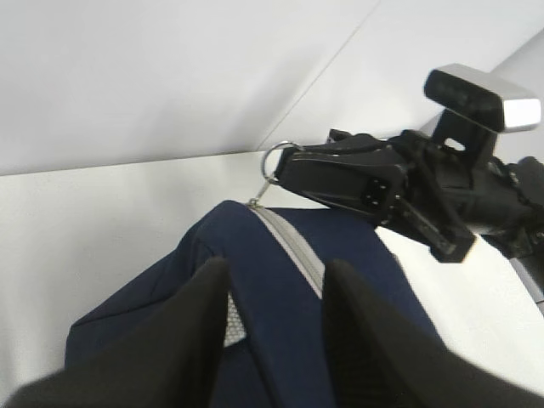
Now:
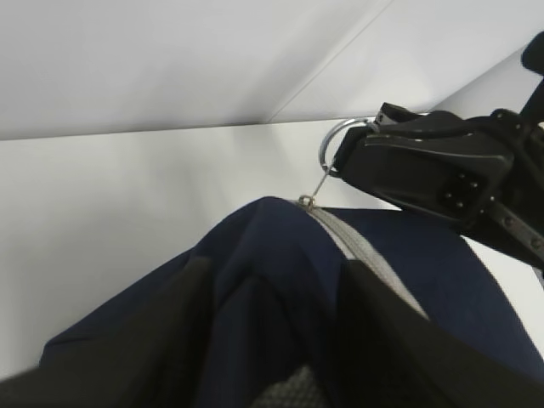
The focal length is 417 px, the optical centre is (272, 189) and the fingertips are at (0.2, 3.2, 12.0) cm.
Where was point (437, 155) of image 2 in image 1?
[350, 165]
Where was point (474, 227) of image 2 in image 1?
[391, 220]
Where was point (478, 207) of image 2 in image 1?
[387, 204]
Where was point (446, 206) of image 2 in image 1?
[366, 204]
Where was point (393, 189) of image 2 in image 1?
[322, 193]
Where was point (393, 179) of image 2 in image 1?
[322, 182]
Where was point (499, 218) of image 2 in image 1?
[403, 211]
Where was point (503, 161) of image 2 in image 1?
[400, 169]
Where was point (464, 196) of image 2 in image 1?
[379, 196]
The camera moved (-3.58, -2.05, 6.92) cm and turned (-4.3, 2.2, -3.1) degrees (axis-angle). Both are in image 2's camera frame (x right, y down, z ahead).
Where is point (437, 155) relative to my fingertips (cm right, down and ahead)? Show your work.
In image 1: (350, 165)
Lens distortion: small
Corrected for the turn = (350, 165) rotated by (4.3, -2.2, 3.1) degrees = (336, 138)
Parallax in x = 336 - 437 = -101 px
Pixels from centre = 336 - 272 = 64 px
Depth = (focal length · move right - pixels from centre · move ahead) / parallax = (417 · (-3.58) - 64 · 6.92) / (-101) = (-1492.86 - 442.88) / (-101) = -1935.74 / (-101) = 19.2 cm
Right of the camera = (x - centre x) · depth / focal length = (437 - 272) · 19.2 / 417 = 7.6 cm
Down from the camera = (y - centre y) · depth / focal length = (155 - 189) · 19.2 / 417 = -1.6 cm
From the fingertips = (right, down, depth) - fingertips = (7.6, -1.6, 19.2) - (0.2, 3.2, 12.0) = (7.4, -4.8, 7.2) cm
Between the fingers? no
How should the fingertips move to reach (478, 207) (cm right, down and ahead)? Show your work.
In image 1: (387, 204)
Lens distortion: small
Corrected for the turn = (387, 204) rotated by (4.3, -2.2, 3.1) degrees = (370, 178)
Parallax in x = 370 - 478 = -108 px
Pixels from centre = 370 - 272 = 98 px
Depth = (focal length · move right - pixels from centre · move ahead) / parallax = (417 · (-3.58) - 98 · 6.92) / (-108) = (-1492.86 - 678.16) / (-108) = -2171.02 / (-108) = 20.1 cm
Right of the camera = (x - centre x) · depth / focal length = (478 - 272) · 20.1 / 417 = 9.9 cm
Down from the camera = (y - centre y) · depth / focal length = (207 - 189) · 20.1 / 417 = 0.9 cm
From the fingertips = (right, down, depth) - fingertips = (9.9, 0.9, 20.1) - (0.2, 3.2, 12.0) = (9.7, -2.3, 8.1) cm
Between the fingers? no
